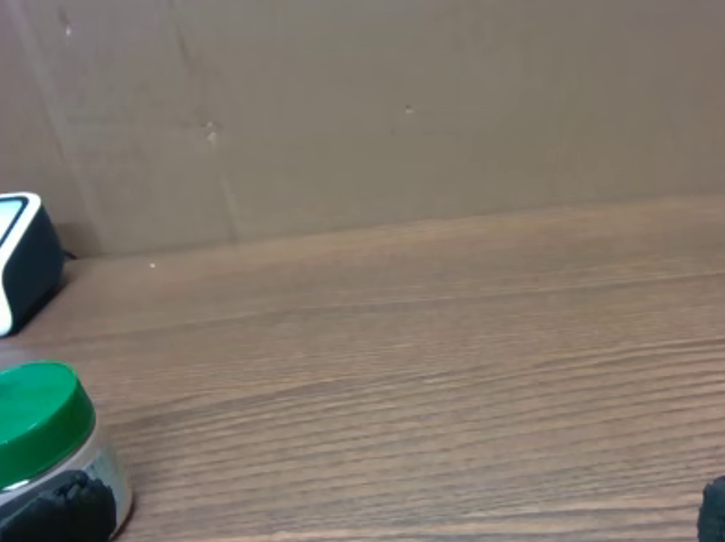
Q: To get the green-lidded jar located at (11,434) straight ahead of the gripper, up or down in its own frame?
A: down
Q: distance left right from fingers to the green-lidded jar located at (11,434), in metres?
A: 0.18 metres left
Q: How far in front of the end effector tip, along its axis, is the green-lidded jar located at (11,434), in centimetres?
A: around 14 centimetres
